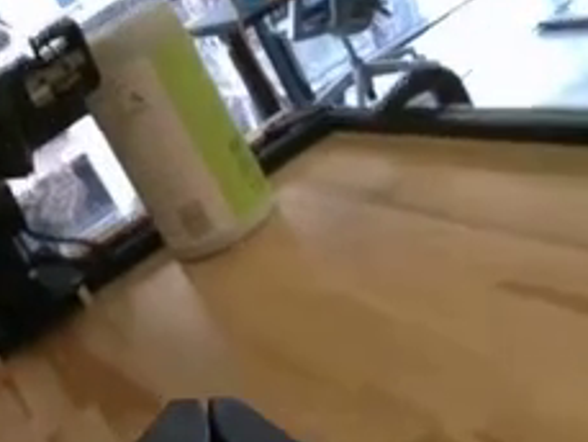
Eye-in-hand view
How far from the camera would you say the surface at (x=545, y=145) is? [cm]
63.1 centimeters from the camera.
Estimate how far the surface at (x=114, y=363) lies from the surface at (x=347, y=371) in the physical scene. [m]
Estimated: 0.225 meters.
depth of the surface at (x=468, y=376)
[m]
That's 0.431 meters.
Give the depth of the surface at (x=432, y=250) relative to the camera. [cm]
Roughly 56.4 centimeters.
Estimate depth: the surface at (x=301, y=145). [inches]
Somewhere near 35.1 inches.
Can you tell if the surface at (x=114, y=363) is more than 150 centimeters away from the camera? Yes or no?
no
